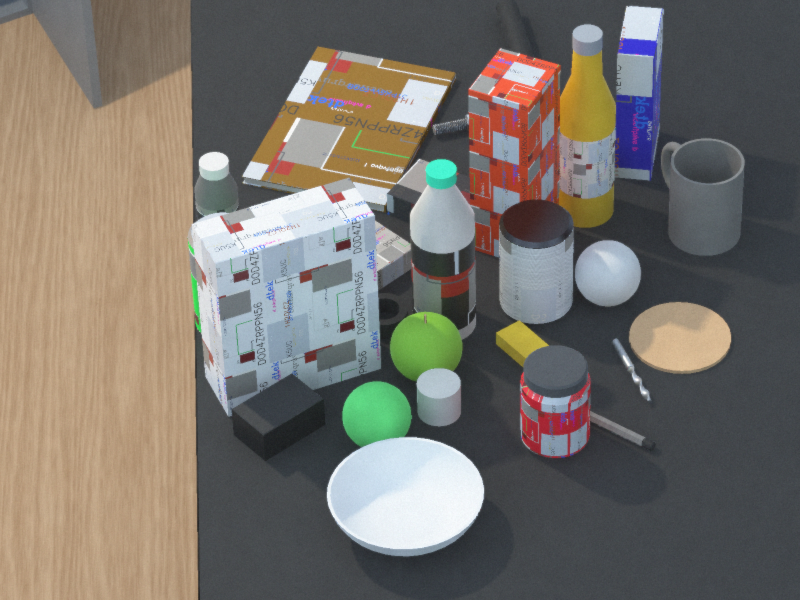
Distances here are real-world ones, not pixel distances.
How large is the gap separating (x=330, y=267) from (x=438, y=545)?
301 mm

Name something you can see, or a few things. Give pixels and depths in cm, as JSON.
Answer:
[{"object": "coaster", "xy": [680, 337], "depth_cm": 325.9}, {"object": "cylinder", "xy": [439, 397], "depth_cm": 315.5}]

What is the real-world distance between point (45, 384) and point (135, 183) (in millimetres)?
435

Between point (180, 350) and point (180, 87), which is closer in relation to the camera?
point (180, 350)

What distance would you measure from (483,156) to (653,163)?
0.859 ft

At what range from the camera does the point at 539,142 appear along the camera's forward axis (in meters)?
3.268

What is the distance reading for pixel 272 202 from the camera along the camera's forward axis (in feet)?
10.253

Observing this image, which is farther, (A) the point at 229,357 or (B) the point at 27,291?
(B) the point at 27,291

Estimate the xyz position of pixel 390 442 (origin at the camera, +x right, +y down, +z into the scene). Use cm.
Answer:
(-0.9, 13.6, 311.0)

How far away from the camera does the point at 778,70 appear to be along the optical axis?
3.583 m

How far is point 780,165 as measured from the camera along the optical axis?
346.1 centimetres

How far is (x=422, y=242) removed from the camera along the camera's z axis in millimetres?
3187

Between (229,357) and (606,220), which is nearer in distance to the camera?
(229,357)

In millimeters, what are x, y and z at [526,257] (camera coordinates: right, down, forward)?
(125, -42, 3221)

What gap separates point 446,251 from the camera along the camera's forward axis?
10.452 feet

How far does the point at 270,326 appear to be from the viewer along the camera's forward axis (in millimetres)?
3142

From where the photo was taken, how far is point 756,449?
3143 millimetres

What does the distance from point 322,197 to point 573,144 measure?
32.4 cm
